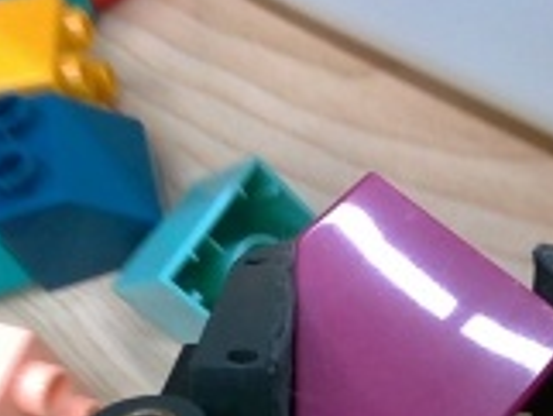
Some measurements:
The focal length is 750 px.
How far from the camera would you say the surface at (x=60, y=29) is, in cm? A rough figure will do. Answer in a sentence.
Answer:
The camera is separated from the surface at (x=60, y=29) by 18 cm.
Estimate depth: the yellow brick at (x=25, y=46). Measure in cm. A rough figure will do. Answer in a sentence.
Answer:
The yellow brick at (x=25, y=46) appears at a camera distance of 18 cm.
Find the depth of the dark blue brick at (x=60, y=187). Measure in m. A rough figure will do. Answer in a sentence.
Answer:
The estimated depth of the dark blue brick at (x=60, y=187) from the camera is 0.15 m.
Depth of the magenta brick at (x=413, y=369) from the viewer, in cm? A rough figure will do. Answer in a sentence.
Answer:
From the viewpoint of this photo, the magenta brick at (x=413, y=369) is 9 cm away.
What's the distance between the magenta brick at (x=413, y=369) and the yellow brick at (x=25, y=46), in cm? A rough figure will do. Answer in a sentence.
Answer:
The real-world distance between the magenta brick at (x=413, y=369) and the yellow brick at (x=25, y=46) is approximately 13 cm.
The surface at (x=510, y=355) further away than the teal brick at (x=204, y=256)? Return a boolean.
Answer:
False
